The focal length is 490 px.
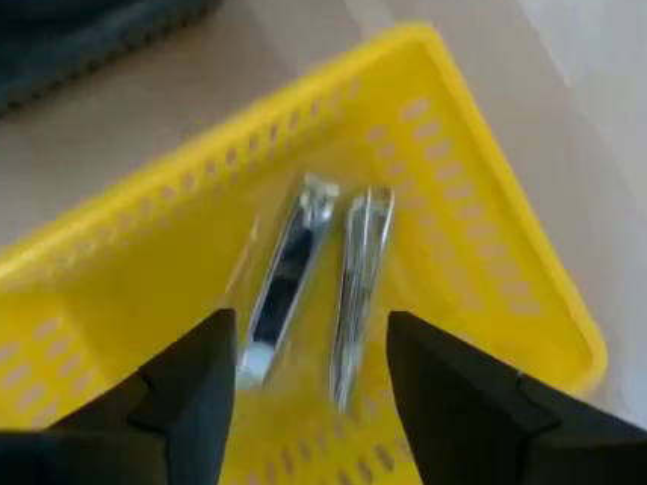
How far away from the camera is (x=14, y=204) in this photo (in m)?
0.16

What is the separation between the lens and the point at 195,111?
0.18 meters

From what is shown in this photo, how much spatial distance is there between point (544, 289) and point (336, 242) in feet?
0.22

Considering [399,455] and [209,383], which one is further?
[399,455]

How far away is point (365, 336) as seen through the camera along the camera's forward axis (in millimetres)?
175

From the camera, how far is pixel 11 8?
0.16m

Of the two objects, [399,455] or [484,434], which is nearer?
[484,434]

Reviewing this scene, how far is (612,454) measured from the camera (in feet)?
0.17

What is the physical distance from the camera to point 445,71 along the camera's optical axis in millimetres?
135

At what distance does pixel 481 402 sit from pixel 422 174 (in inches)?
4.05

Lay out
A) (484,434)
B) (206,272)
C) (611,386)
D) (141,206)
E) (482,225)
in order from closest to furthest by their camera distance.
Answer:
1. (484,434)
2. (141,206)
3. (482,225)
4. (206,272)
5. (611,386)

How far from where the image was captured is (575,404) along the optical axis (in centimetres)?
7.0

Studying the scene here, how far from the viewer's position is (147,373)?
0.230 ft

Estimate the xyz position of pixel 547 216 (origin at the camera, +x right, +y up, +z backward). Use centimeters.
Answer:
(8.9, 1.0, -20.7)

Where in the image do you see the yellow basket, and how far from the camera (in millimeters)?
[425, 159], 158 millimeters

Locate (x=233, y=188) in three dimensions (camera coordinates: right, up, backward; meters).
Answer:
(-0.032, 0.019, -0.173)

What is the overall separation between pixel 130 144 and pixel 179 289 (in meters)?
0.06

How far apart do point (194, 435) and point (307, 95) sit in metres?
0.09
